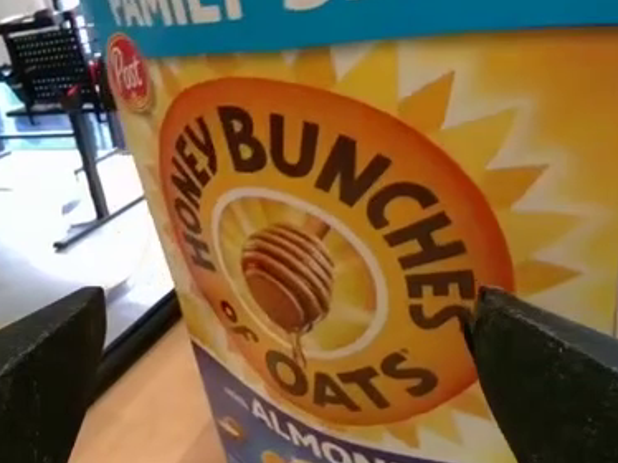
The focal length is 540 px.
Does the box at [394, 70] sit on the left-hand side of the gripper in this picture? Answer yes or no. No.
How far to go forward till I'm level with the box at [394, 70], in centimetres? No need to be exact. I'd say 5 centimetres.
